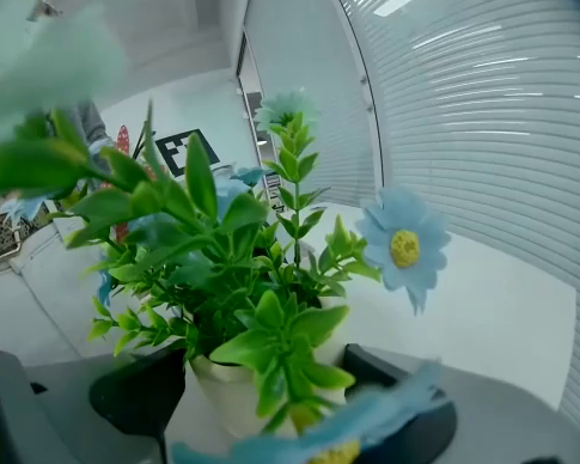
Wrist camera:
Query: Roughly how far is the point at (382, 128) from the point at (249, 156) in the actual scene in cm? Return JSON.
Result: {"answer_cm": 213.8}
Query: I'd like to know the distance between the point at (196, 123) and the point at (407, 300). [cm] Return JSON.
Result: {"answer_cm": 274.8}
Query: Figure out the depth difference between the point at (364, 132) and the closer point at (355, 293)
[cm] Return JSON.
Result: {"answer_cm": 40.0}
Query: hey which is further back, the point at (249, 156) or the point at (407, 300)
Return JSON.
Result: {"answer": "point at (249, 156)"}
Query: Tell me which of the point at (382, 128) and the point at (196, 123) sits nearer to the lens. Return JSON.
Result: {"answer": "point at (382, 128)"}
Query: Estimate how far the point at (248, 135) lies from the point at (355, 293) in the physical scene. [cm] Return JSON.
Result: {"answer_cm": 258.6}
Query: How far into the scene is the point at (248, 135), counting from the camera in cm? Return JSON.
Result: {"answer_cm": 230.7}
